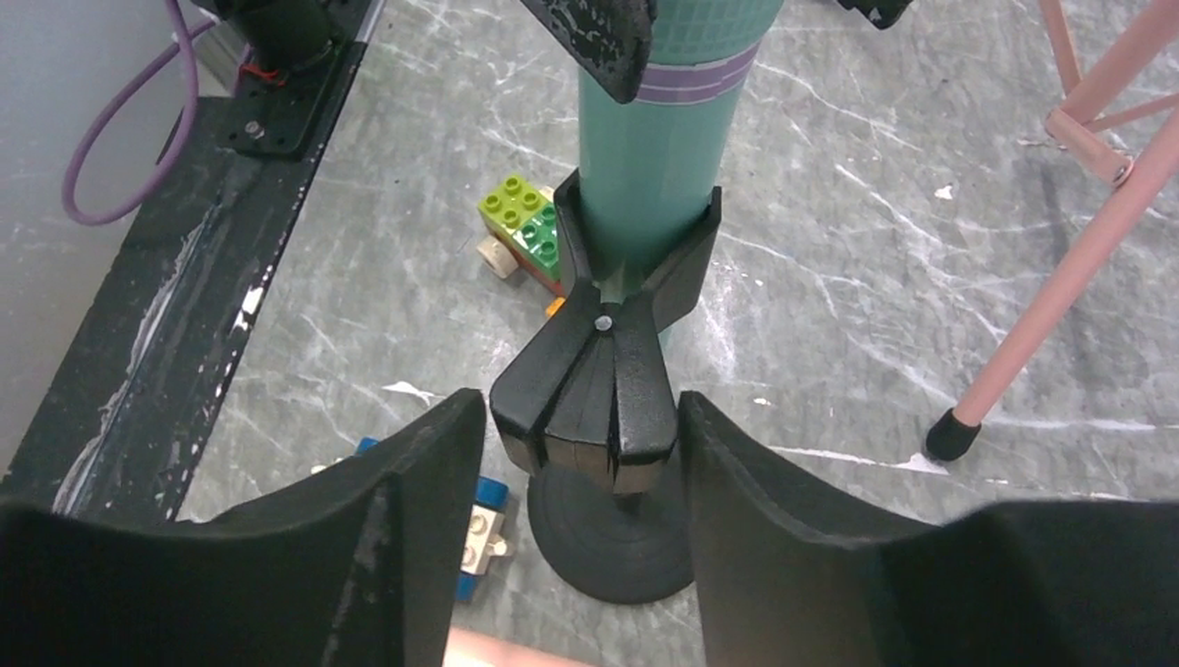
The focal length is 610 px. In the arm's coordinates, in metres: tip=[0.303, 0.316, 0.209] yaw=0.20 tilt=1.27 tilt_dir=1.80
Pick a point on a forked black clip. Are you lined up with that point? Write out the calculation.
Forked black clip: at (612, 348)
Going straight down, the gripper lands at: (577, 406)
Gap right in the image ≈ 0.011 m
Gap up in the image ≈ 0.008 m
Image right, in the arm's axes = (cos(yaw), sin(yaw)) = (cos(0.20), sin(0.20)) = (0.980, 0.199)
Image up, in the arm's axes = (-sin(yaw), cos(yaw)) = (-0.199, 0.980)
Move = gap right × image right + gap up × image up = 0.011 × (0.980, 0.199) + 0.008 × (-0.199, 0.980) = (0.009, 0.010) m
Goal = tip + move = (0.303, 0.316) + (0.009, 0.010) = (0.312, 0.326) m
Length of the move = √(0.009² + 0.010²) = 0.013 m
Lined up (within 0.02 m)? 0.013 < 0.02, so yes
